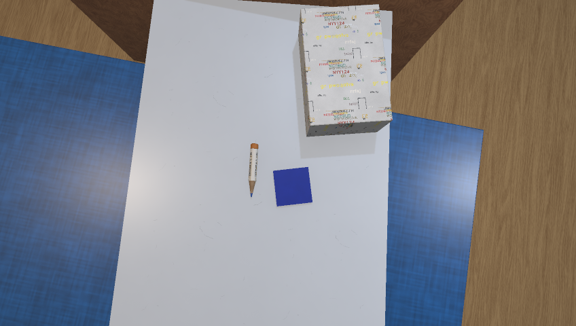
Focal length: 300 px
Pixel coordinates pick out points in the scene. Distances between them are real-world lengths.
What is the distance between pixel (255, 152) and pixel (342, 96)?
around 0.161 meters

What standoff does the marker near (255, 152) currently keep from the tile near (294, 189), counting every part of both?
around 0.026 meters

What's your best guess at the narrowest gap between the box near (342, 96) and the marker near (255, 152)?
around 0.080 meters

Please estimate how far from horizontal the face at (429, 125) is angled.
around 0°

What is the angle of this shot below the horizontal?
around 82°

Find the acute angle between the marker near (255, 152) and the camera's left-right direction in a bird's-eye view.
around 87°

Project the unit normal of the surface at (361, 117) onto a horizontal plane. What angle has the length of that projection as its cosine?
around 89°

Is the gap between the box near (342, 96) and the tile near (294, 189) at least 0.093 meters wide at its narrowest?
nope

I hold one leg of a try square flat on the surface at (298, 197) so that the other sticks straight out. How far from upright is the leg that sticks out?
around 0°

